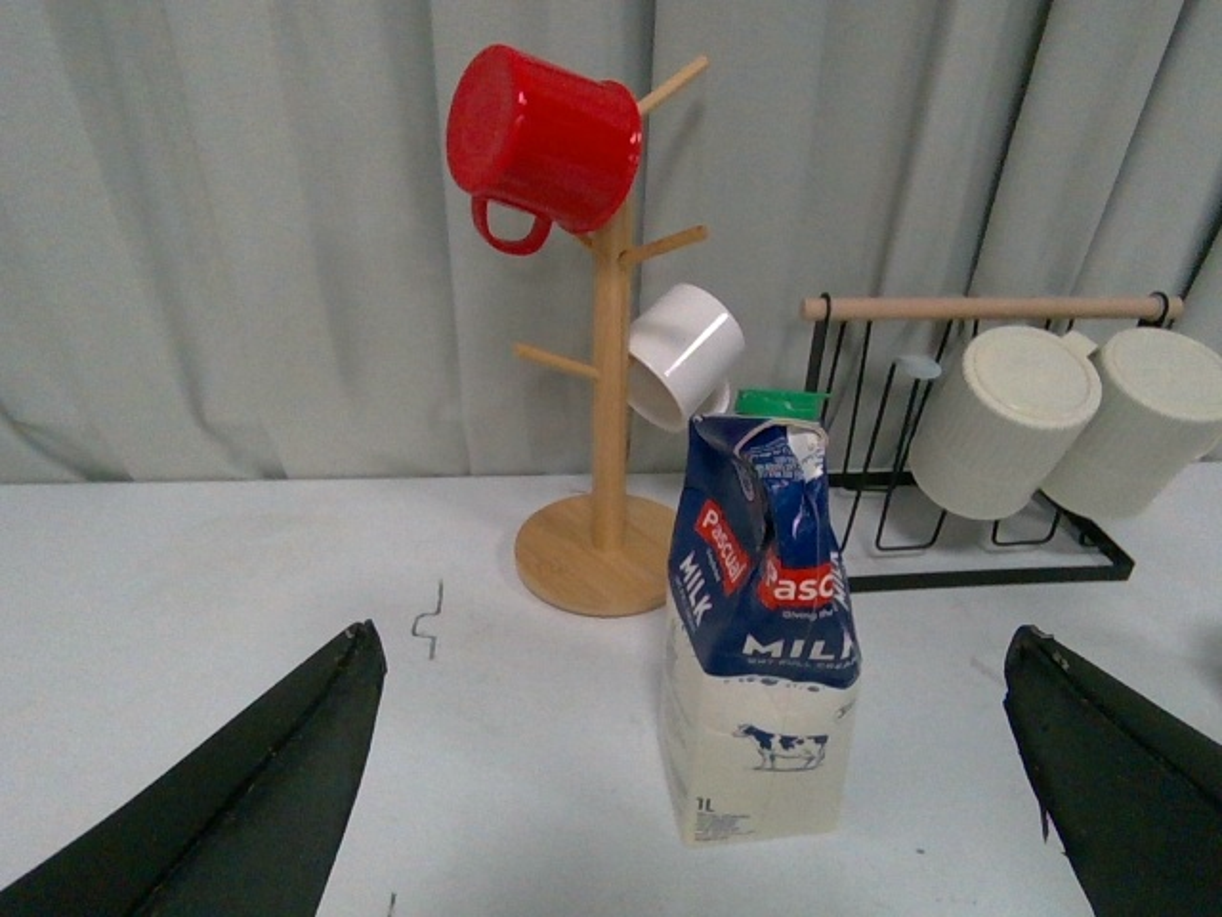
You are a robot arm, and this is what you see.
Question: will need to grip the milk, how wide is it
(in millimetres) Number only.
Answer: 81

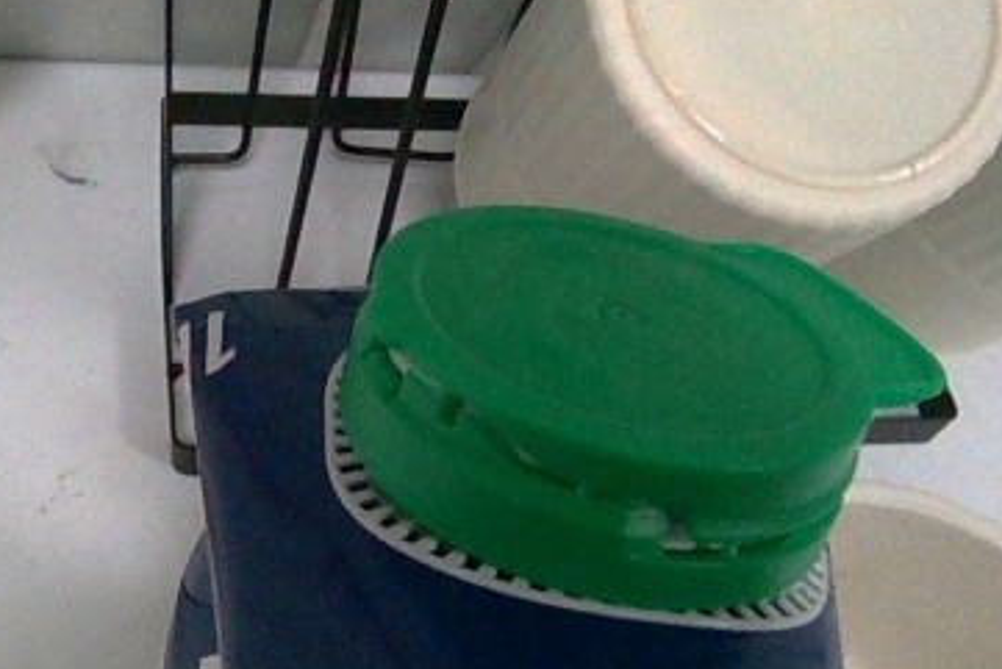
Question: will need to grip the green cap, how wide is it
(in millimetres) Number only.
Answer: 35

